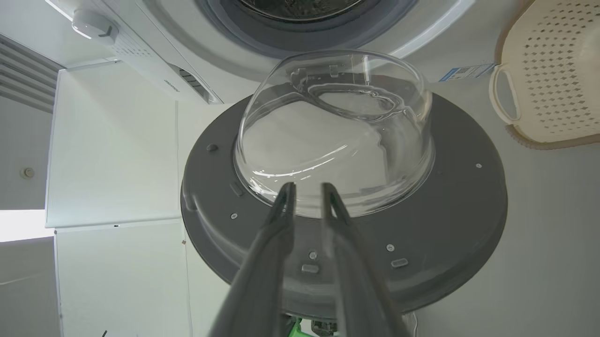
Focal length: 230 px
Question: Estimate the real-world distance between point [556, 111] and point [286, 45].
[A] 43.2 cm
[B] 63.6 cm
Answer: [A]

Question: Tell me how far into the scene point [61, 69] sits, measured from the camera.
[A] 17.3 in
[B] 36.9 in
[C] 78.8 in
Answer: [B]

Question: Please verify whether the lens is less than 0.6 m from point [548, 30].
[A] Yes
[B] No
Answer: [A]

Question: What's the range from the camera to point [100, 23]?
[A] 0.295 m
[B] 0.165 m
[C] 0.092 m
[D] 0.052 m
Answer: [A]

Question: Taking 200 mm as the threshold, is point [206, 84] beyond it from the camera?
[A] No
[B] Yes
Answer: [B]

